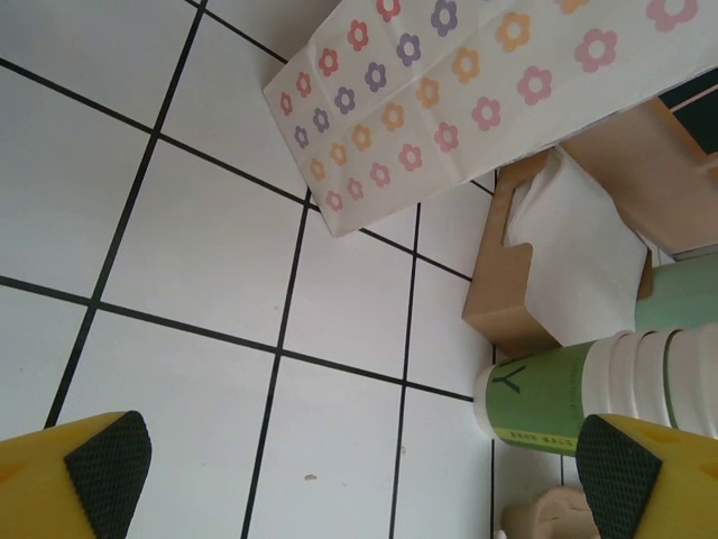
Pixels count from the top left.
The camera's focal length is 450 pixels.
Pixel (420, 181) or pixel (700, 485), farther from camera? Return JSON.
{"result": "pixel (420, 181)"}
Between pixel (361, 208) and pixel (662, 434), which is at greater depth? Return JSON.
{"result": "pixel (361, 208)"}
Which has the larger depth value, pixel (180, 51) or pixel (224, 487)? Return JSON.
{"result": "pixel (180, 51)"}
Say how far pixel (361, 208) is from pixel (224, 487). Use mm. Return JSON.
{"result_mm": 172}
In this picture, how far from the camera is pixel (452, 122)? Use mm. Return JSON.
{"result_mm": 209}
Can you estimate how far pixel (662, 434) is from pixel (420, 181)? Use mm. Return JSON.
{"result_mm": 175}
